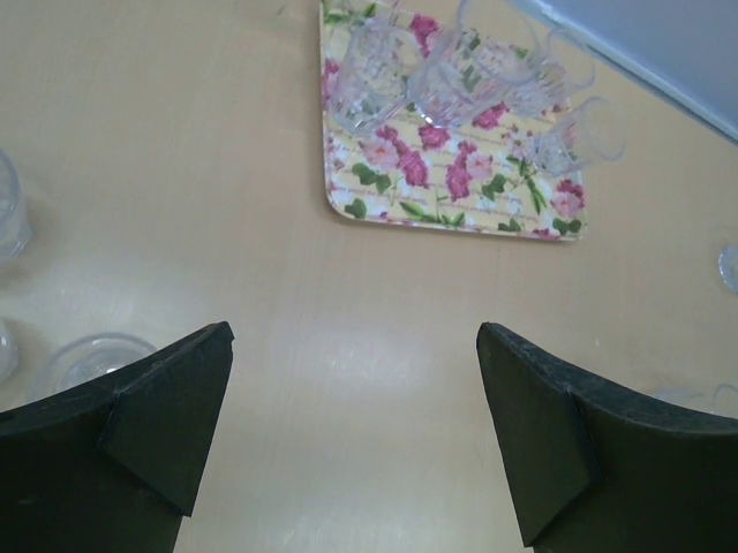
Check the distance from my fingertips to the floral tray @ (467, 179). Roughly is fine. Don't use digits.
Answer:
three hundred twenty-one millimetres
